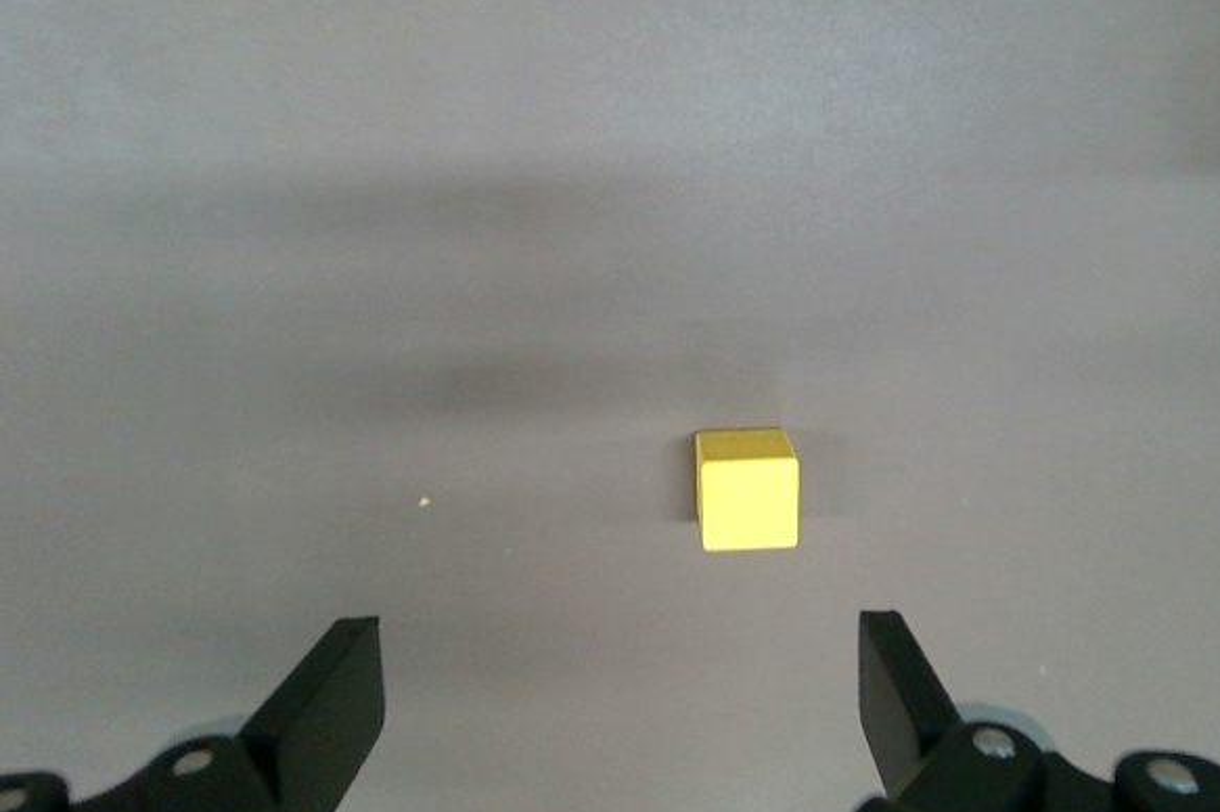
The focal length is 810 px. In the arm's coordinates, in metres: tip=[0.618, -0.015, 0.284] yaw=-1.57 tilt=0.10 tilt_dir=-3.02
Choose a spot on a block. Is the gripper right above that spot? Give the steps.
Block: at (748, 488)
Spot straight below the gripper: (643, 331)
Error right in the picture ≈ 0.053 m
Error up in the picture ≈ -0.073 m
Picture right, in the arm's axes = (cos(yaw), sin(yaw)) = (cos(-1.57), sin(-1.57)) = (0.001, -1.000)
Picture up, in the arm's axes = (-sin(yaw), cos(yaw)) = (1.000, 0.001)
Move = error right × picture right + error up × picture up = 0.053 × (0.001, -1.000) + (-0.073) × (1.000, 0.001) = (-0.073, -0.053) m
New position = tip + move = (0.618, -0.015) + (-0.073, -0.053) = (0.545, -0.068) m
Length of the move = √((-0.073)² + (-0.053)²) = 0.090 m
Lined up (within 0.02 m)? 0.090 ≥ 0.02, so no
